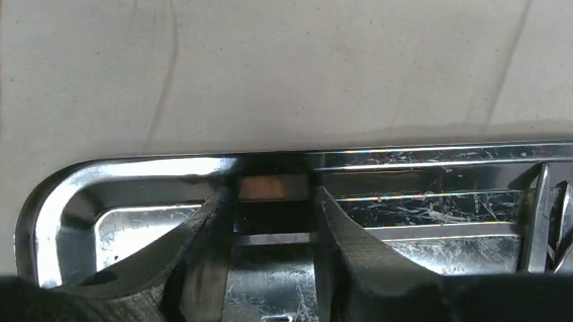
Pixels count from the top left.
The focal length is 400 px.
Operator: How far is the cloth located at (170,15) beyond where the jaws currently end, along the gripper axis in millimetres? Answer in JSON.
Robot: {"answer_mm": 45}
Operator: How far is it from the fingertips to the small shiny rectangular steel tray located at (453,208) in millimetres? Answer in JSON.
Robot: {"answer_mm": 70}
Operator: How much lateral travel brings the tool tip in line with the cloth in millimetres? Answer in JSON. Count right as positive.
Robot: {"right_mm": -37}
